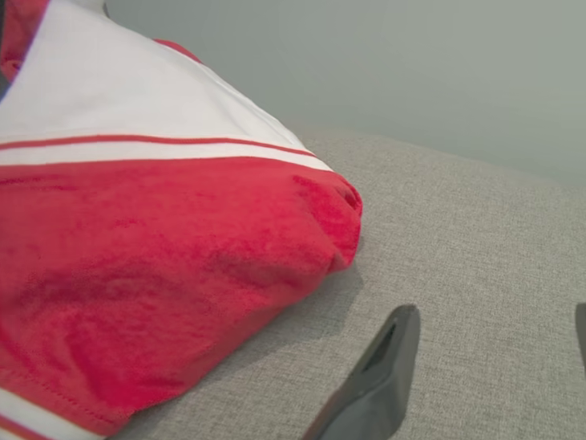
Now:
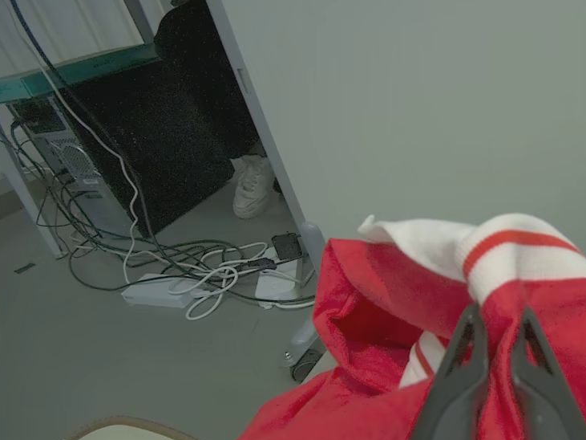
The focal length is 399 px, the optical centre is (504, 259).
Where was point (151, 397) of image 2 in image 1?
out of view
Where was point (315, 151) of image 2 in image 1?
[151, 21]
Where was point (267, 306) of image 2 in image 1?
hidden
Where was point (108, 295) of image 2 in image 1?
out of view
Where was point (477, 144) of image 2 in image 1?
[325, 45]
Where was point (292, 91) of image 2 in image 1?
out of view
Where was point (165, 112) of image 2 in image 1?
out of view
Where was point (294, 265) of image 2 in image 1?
hidden
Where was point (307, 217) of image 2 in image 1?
hidden
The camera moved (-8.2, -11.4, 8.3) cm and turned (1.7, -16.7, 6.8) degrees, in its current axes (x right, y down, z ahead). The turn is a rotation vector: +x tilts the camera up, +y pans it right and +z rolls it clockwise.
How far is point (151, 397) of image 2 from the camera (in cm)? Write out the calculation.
In image 1: out of view, so can't triangulate
Depth by eye ≈ 68.0 cm
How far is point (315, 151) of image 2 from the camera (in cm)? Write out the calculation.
In image 1: (151, 21)
Lens distortion: too large to triangulate
Depth by eye ≈ 63.3 cm
